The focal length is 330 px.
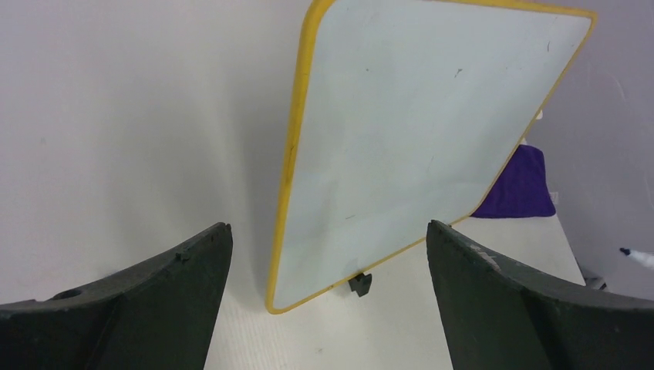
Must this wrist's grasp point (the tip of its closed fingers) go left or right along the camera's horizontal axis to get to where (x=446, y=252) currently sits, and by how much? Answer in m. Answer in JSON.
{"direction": "right", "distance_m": 0.043}

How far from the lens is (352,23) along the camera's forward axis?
15.9 cm

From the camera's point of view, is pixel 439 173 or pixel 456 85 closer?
pixel 456 85

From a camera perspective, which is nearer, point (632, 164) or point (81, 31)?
point (81, 31)

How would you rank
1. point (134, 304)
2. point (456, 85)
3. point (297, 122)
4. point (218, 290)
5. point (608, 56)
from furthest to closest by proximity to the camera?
point (608, 56) → point (456, 85) → point (297, 122) → point (218, 290) → point (134, 304)

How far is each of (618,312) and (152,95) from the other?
0.378 meters

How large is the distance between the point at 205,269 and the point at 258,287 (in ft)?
0.752

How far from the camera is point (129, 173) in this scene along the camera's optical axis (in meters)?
0.301

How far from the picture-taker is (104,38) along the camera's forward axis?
32.5cm

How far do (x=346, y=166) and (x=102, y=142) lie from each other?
22.9 centimetres

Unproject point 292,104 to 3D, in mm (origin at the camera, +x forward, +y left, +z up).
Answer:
(175, 21, 43)

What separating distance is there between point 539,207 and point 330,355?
0.513 meters

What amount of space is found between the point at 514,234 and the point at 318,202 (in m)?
0.494

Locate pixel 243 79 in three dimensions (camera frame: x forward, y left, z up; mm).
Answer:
(394, 106, 126)

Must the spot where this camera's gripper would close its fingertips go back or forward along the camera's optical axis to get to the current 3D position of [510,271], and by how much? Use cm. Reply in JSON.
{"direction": "back", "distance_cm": 6.3}

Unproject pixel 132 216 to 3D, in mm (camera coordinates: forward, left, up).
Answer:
(292, 177, -27)

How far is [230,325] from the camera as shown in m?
0.308

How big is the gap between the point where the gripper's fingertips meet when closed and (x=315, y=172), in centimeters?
6.8

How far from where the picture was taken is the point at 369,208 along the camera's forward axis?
29.0cm

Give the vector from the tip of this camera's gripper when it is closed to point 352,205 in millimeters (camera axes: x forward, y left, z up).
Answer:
(119, -18, 3)

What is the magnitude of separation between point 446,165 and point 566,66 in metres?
0.179

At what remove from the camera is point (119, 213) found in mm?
288

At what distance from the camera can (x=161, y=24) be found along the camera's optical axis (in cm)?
36.0

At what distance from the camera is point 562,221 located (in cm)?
75.5

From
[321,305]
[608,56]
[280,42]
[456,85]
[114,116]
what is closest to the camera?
[456,85]

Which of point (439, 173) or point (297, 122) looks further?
point (439, 173)

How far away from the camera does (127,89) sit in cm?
32.2
